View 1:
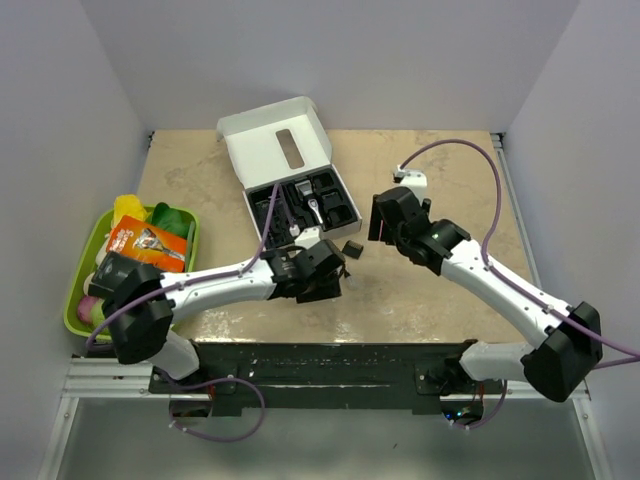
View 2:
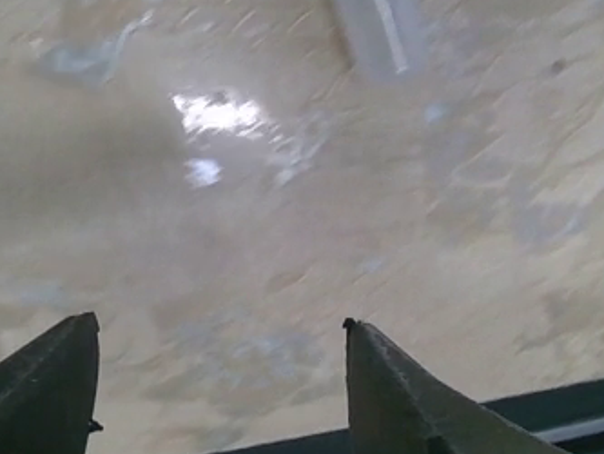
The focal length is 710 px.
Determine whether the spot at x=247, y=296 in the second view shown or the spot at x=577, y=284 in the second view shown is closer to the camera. The spot at x=247, y=296 in the second view shown
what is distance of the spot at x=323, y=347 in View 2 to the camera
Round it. 25 cm
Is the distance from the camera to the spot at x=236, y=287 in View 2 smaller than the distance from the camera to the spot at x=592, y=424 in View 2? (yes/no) Yes
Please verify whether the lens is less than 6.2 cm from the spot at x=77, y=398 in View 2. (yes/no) No
